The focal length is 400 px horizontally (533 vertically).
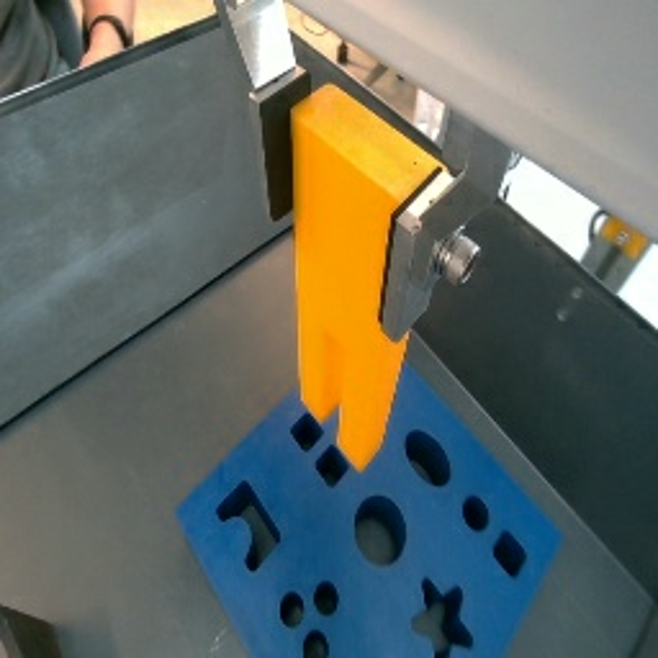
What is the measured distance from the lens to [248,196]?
0.514 meters

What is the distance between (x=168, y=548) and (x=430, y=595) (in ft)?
0.756

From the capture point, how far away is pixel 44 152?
1.355 ft

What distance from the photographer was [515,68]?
0.067 m

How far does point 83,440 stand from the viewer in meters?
0.403

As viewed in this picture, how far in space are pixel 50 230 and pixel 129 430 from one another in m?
0.179

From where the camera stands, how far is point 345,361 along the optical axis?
183 millimetres

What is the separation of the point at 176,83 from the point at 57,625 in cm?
43.1

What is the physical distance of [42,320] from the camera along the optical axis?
41.3 centimetres

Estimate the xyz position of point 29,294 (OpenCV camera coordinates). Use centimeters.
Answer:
(-30.0, -2.7, 40.7)

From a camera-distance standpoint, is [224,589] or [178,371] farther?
[178,371]

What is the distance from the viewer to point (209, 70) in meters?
0.490

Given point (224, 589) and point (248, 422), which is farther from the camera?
point (248, 422)

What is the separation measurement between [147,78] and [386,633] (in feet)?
1.597

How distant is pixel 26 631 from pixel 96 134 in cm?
35.7

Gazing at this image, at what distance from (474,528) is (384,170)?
0.315 metres

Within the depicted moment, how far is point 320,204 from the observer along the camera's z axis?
0.144 m

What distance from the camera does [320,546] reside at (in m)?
0.320

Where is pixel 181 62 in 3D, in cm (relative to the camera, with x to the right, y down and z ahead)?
(-16.7, -23.8, 47.5)

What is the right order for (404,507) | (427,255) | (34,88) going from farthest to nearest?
(34,88), (404,507), (427,255)

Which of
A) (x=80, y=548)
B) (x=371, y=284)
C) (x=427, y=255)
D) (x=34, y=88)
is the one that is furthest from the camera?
(x=34, y=88)

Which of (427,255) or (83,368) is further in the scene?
(83,368)

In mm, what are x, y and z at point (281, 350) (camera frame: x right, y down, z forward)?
(-46, 19, 460)
